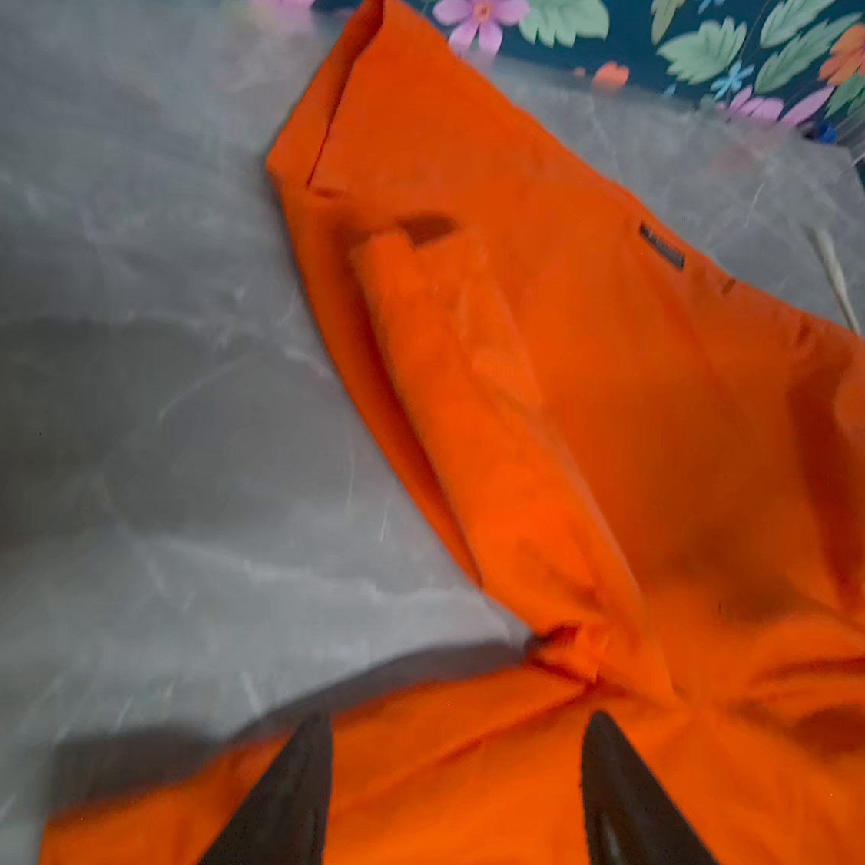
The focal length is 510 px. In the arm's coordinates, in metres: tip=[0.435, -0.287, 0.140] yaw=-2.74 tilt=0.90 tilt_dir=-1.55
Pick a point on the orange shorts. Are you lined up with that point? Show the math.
Orange shorts: at (651, 445)
Spot straight below the gripper: (318, 695)
Offset right in the picture ≈ 0.182 m
Offset up in the picture ≈ 0.119 m
Picture right, in the arm's axes = (cos(yaw), sin(yaw)) = (cos(-2.74), sin(-2.74)) = (-0.920, -0.391)
Picture up, in the arm's axes = (-sin(yaw), cos(yaw)) = (0.391, -0.920)
Move = offset right × picture right + offset up × picture up = 0.182 × (-0.920, -0.391) + 0.119 × (0.391, -0.920) = (-0.121, -0.181) m
Target = tip + move = (0.435, -0.287) + (-0.121, -0.181) = (0.314, -0.468) m
Distance to move = √((-0.121)² + (-0.181)²) = 0.218 m
Lined up (within 0.02 m)? 0.218 ≥ 0.02, so no
